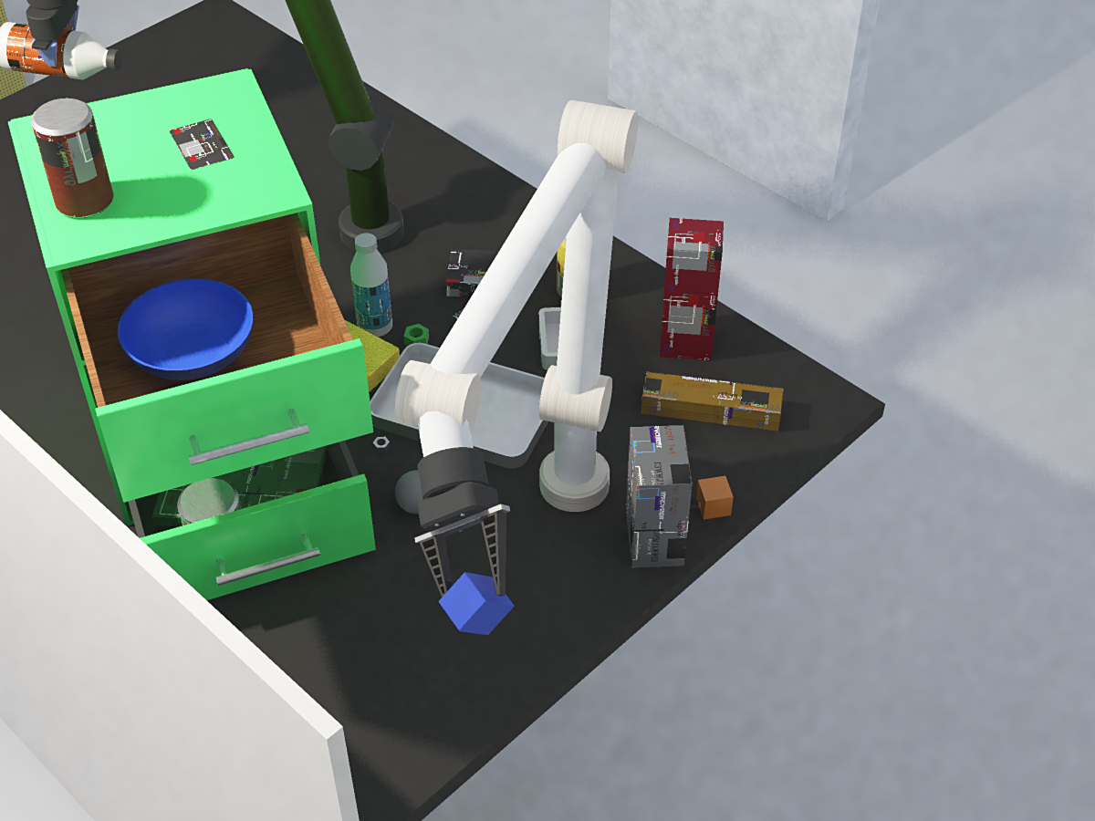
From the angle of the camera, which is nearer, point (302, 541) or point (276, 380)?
point (276, 380)

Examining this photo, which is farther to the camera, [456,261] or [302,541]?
[456,261]

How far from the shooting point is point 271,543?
193.5cm

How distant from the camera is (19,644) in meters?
2.389

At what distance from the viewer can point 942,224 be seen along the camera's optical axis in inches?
152.52

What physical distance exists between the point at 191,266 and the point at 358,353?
1.059 ft

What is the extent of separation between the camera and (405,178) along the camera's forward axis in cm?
255.2

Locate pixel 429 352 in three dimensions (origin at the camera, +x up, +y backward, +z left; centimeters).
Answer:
(8.3, -226.0, 16.8)

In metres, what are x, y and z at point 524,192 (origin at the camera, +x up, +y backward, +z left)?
(0.347, -2.526, 0.037)

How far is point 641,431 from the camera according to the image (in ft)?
6.406

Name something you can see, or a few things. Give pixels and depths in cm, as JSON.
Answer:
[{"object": "box", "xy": [658, 495], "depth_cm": 190.8}]

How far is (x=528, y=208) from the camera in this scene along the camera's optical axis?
174.9cm

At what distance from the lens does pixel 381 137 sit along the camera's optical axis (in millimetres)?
2294

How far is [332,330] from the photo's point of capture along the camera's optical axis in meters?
1.777

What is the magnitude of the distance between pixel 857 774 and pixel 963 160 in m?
1.845

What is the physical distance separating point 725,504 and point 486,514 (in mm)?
497

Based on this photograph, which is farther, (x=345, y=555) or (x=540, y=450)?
(x=540, y=450)

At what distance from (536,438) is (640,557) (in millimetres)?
250
